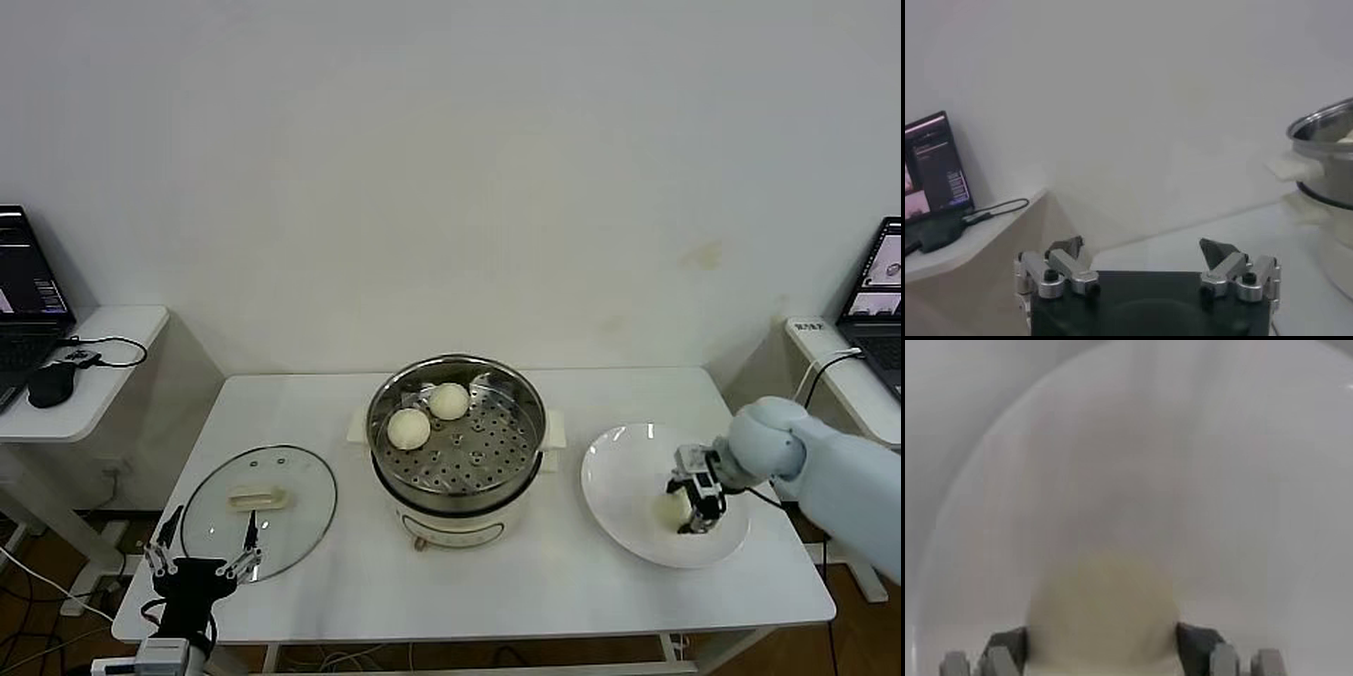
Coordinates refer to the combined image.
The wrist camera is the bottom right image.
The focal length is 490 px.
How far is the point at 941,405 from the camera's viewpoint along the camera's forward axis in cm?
23.7

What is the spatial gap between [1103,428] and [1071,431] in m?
0.017

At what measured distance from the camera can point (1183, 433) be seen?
0.841 ft

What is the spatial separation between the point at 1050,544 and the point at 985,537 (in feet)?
0.109

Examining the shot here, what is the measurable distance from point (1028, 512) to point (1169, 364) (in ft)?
0.321

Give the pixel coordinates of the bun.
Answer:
(1103,613)

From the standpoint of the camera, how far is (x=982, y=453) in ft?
0.700

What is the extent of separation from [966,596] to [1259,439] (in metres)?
0.171

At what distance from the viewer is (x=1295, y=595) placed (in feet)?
0.924

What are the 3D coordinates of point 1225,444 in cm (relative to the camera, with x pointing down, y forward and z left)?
(-3.3, 26.4, -5.0)

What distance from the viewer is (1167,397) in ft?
0.807

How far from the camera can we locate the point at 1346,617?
0.944ft

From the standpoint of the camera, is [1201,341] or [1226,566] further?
[1226,566]

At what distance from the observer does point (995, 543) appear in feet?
0.739

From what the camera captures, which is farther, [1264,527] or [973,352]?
[1264,527]

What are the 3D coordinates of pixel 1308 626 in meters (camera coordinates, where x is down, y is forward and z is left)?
(0.067, 0.283, -0.100)

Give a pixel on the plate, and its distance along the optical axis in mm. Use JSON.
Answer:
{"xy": [1315, 497], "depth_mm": 281}

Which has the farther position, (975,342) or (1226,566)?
(1226,566)

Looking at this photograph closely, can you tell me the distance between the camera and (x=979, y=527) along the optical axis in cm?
22.0
